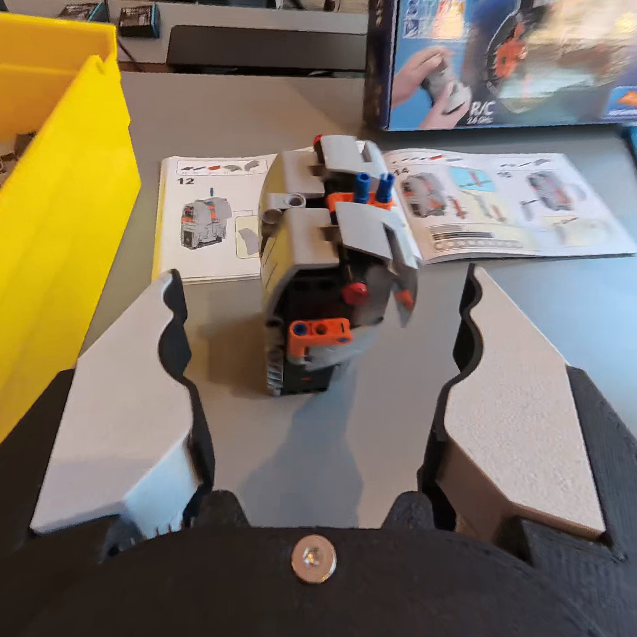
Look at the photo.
Query: Find the depth of the open instruction booklet seen at (507, 203). [centimetres] Reply in plain English.
Result: 30.2cm from the camera.
Query: Between the point at (263, 131) and the point at (297, 60), what's closest to the camera? Reply in plain English.
Result: That would be the point at (263, 131).
Query: Can you see whether the point at (507, 36) or the point at (231, 495) is farther from the camera? Reply in plain English.
Result: The point at (507, 36) is farther.
